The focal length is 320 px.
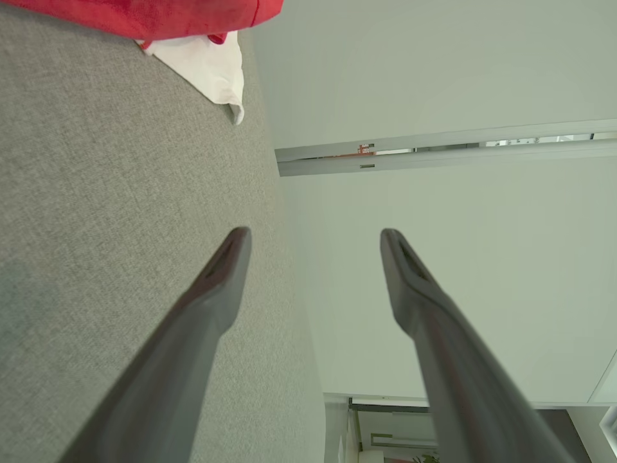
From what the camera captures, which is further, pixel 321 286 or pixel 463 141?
pixel 321 286

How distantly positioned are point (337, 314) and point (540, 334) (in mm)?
610

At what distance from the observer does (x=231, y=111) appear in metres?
0.270

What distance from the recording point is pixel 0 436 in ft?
0.353

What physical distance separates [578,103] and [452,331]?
78.3 centimetres

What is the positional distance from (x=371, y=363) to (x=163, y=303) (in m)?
1.090

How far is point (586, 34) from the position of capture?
53.7 centimetres

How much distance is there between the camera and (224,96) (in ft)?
0.806

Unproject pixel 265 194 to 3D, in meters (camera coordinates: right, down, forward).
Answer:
(-0.047, -0.041, 0.342)

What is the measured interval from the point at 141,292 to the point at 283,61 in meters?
0.615

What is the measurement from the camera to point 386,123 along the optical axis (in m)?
0.679

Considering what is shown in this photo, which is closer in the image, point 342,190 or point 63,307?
point 63,307

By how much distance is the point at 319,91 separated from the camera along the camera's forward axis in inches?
26.17

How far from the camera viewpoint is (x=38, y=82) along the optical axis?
11.7 cm

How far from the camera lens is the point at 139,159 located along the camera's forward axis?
167 mm

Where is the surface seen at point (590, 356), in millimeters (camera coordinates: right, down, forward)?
(870, 387, 951)

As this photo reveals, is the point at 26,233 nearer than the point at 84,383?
Yes

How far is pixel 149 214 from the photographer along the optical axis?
174 mm

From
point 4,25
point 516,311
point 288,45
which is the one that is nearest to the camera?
point 4,25

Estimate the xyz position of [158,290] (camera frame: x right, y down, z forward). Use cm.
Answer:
(-8.7, 3.4, 18.1)

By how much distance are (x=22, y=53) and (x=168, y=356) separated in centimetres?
13.2

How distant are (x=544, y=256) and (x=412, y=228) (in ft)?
1.116

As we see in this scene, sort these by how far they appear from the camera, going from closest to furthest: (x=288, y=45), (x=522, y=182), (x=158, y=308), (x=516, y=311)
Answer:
(x=158, y=308), (x=288, y=45), (x=522, y=182), (x=516, y=311)
